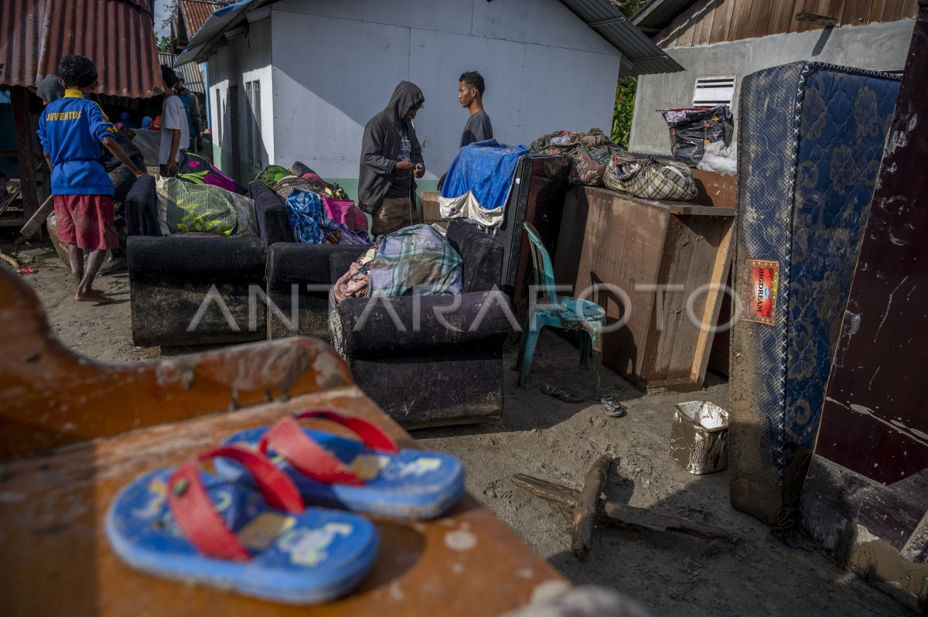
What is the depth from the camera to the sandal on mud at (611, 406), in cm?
405.5
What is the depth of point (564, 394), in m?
4.24
